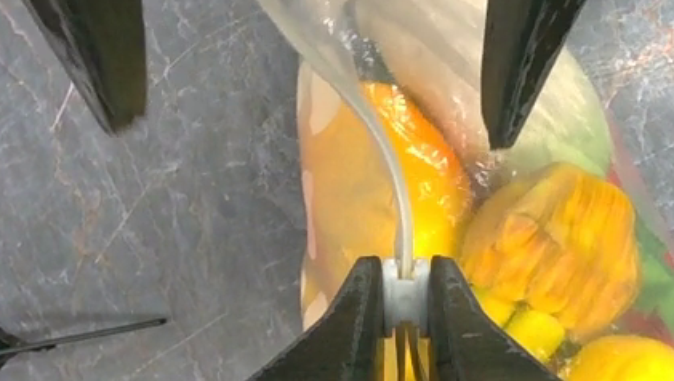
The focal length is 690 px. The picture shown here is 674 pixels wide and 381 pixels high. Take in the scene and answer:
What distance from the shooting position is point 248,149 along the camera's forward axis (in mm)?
412

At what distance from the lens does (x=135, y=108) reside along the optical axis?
136mm

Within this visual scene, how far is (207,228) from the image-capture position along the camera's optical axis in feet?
1.380

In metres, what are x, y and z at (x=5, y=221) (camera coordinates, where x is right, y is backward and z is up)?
(-0.210, -0.468, -0.020)

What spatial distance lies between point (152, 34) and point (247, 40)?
0.063m

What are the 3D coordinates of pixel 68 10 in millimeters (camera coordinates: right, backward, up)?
(-39, -106, 27)

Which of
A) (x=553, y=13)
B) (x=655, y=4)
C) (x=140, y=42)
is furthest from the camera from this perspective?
(x=655, y=4)

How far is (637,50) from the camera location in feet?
1.118

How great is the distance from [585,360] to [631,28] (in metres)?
0.229

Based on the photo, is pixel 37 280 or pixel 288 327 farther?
pixel 37 280

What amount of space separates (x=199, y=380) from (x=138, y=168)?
0.132m

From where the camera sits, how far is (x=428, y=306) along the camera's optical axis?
10.9cm

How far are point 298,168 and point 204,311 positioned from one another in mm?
102

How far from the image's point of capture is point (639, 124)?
340 mm

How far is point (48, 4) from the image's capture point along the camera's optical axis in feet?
0.344

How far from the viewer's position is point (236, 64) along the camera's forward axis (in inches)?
16.38

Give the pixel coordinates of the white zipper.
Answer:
(405, 200)

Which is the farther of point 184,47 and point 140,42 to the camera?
point 184,47
